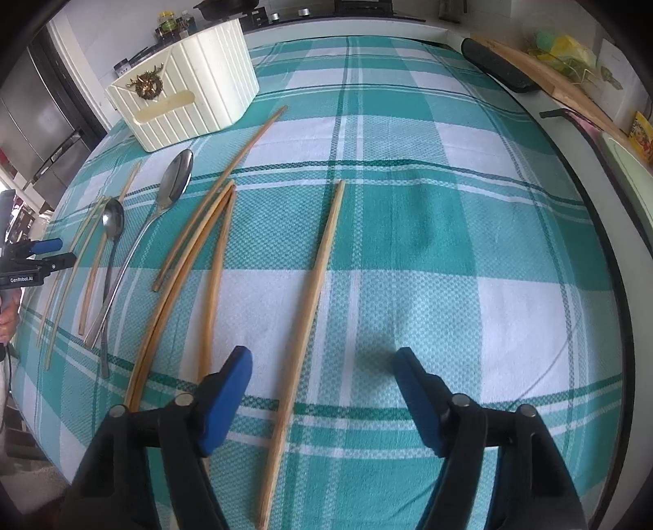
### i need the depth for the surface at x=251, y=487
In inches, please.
4

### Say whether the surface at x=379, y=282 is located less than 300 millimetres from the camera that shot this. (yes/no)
yes

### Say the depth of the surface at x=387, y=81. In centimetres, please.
25

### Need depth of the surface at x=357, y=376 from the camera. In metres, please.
0.12

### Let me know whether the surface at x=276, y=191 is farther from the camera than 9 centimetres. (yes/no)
yes

